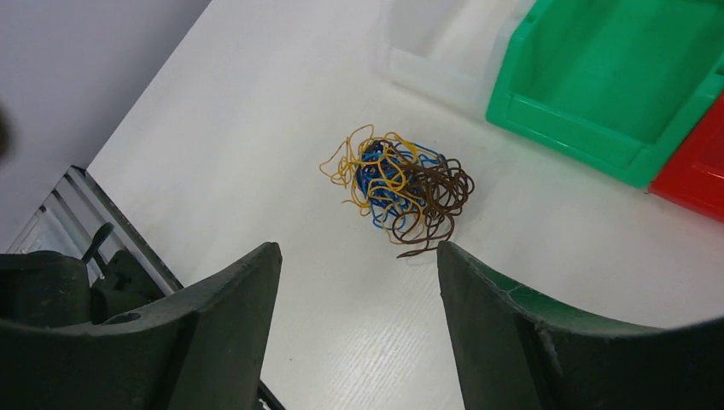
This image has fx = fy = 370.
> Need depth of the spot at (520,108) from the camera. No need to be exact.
27 centimetres
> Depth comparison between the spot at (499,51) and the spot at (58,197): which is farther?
the spot at (58,197)
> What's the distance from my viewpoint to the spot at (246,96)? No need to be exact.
45 centimetres
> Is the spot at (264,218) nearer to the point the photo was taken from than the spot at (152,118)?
yes
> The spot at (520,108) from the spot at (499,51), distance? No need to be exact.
4 centimetres
